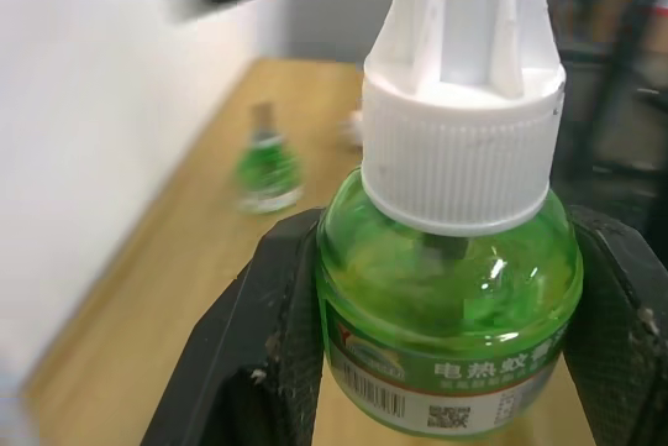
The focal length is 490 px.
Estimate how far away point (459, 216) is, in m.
0.062
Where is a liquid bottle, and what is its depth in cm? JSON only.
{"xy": [448, 273], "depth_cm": 6.5}
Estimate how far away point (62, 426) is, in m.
0.232
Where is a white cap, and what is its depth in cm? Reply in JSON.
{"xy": [464, 75], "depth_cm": 6.0}
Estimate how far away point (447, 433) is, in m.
0.073
